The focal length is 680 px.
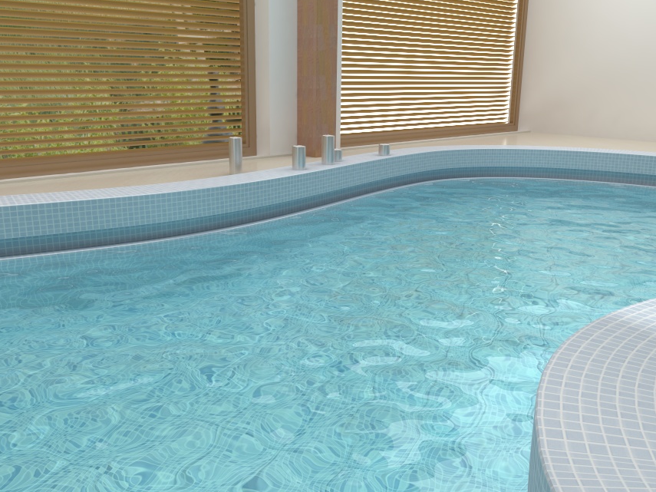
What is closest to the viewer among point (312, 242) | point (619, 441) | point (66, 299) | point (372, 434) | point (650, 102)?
point (619, 441)

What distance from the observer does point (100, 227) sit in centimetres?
443

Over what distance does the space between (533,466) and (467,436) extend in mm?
624

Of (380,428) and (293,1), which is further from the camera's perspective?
(293,1)

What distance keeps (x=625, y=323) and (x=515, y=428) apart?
518 millimetres

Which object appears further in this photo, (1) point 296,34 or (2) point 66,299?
(1) point 296,34

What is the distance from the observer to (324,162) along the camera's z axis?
6087mm

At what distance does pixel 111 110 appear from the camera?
15230 mm

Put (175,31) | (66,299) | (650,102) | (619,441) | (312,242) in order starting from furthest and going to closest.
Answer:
(650,102), (175,31), (312,242), (66,299), (619,441)

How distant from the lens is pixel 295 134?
7348 mm

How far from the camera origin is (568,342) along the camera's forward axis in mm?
2124

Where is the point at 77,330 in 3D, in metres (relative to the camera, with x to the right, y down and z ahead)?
(-1.13, 0.38, 3.09)

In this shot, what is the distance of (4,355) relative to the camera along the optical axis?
2.81 m

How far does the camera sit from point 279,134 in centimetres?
720

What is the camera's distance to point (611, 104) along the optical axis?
32.2ft

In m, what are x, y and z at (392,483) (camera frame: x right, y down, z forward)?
(0.19, 0.69, 1.96)

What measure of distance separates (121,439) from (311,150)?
17.5 feet

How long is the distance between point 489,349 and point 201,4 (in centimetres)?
522

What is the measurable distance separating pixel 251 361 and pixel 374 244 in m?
2.06

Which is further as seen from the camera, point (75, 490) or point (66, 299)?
point (66, 299)

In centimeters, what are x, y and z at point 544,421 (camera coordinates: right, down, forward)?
(52, 43, 164)

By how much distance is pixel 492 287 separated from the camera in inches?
149

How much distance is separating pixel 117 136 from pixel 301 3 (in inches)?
90.9
